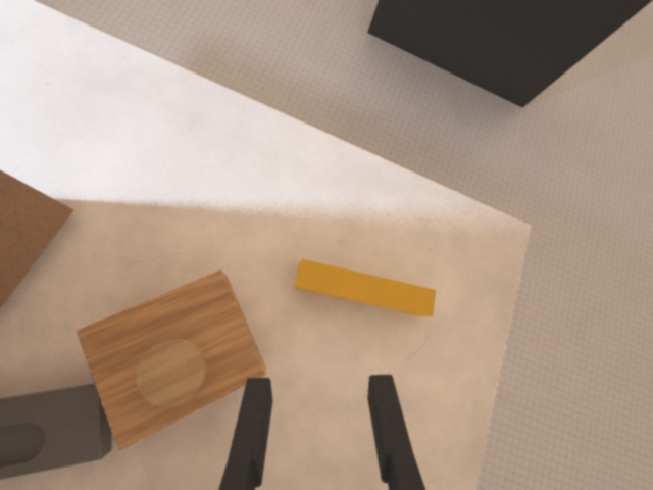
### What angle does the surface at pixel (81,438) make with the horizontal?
about 0°

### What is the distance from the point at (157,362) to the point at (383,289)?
about 5 inches

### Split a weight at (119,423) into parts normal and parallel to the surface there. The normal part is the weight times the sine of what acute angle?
about 90°

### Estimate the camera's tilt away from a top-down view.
about 16°

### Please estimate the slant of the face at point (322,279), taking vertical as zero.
about 90°

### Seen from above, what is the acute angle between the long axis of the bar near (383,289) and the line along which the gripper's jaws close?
about 13°

